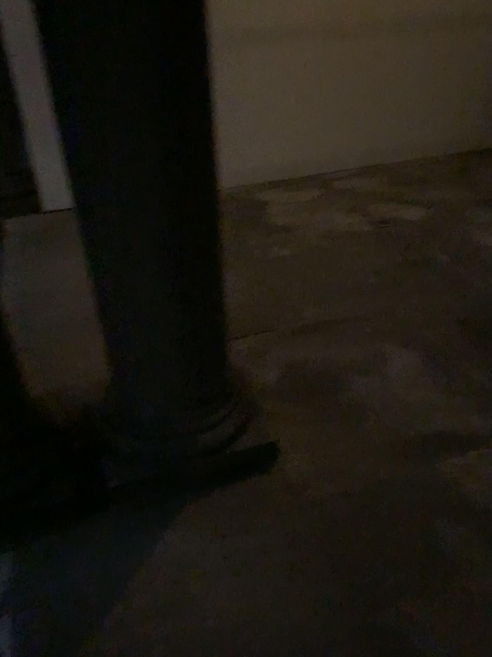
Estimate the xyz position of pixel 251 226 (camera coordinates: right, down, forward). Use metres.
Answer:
(0.04, -0.67, 3.79)

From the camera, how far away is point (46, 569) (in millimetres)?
1608

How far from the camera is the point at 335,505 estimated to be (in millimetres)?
1753

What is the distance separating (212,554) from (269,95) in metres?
3.58

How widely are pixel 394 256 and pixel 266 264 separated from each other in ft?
2.55

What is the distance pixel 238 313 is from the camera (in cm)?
276

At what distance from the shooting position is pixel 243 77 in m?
4.04

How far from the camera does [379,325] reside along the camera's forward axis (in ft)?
8.66

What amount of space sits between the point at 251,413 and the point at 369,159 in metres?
3.45

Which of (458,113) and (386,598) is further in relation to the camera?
(458,113)

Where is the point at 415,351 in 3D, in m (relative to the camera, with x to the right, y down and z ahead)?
(0.76, 0.13, 2.43)

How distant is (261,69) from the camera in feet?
13.4

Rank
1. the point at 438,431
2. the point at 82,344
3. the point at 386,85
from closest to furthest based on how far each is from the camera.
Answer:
the point at 438,431 → the point at 82,344 → the point at 386,85

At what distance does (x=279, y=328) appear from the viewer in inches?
104

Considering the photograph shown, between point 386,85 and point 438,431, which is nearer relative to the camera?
point 438,431

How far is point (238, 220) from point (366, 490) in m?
2.46

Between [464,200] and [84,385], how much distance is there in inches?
121

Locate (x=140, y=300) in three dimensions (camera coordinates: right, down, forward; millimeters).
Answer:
(-300, -61, 1566)

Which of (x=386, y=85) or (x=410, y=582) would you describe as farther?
(x=386, y=85)

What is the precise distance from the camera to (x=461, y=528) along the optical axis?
1642 millimetres

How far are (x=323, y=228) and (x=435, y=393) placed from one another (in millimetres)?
1823

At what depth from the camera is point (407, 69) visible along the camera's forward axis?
4.46 m

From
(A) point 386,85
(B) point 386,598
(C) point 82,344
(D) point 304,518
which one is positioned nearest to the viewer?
(B) point 386,598
